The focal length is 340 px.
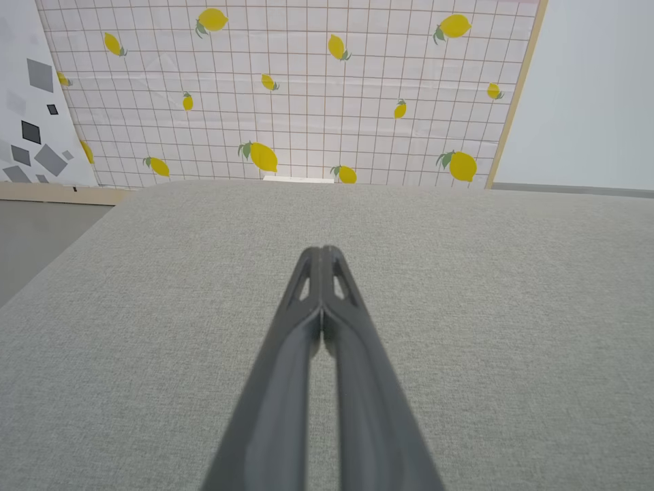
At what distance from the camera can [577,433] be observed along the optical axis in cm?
21.0

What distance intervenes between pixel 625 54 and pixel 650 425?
1.09m

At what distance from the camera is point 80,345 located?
0.813 ft

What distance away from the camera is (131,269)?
318 mm

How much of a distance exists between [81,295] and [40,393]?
0.10 m

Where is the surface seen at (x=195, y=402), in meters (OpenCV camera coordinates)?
(-0.086, 0.103, 0.216)

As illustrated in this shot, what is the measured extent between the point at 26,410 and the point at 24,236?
1.07 metres

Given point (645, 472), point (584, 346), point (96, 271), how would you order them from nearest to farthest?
point (645, 472)
point (584, 346)
point (96, 271)

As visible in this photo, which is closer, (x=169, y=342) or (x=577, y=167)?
(x=169, y=342)

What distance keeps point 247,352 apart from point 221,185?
30.8 centimetres

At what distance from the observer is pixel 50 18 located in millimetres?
753

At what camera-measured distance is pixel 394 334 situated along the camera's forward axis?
25.9 centimetres

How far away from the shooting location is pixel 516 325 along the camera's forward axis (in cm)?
27.0

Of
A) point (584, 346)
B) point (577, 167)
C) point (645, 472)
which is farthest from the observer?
point (577, 167)

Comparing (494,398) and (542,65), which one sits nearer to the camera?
(494,398)

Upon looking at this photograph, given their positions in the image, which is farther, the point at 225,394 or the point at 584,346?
the point at 584,346

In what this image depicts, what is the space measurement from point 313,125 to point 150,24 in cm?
47.7

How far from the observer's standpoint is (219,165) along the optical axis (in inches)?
38.89

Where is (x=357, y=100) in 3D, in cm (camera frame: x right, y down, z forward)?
(8.2, -38.6, 87.5)

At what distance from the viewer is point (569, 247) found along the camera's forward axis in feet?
1.18

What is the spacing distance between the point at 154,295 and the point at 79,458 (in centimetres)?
13.1

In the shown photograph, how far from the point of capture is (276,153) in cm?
96.2

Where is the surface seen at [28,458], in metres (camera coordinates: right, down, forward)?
(-0.182, 0.131, 0.187)
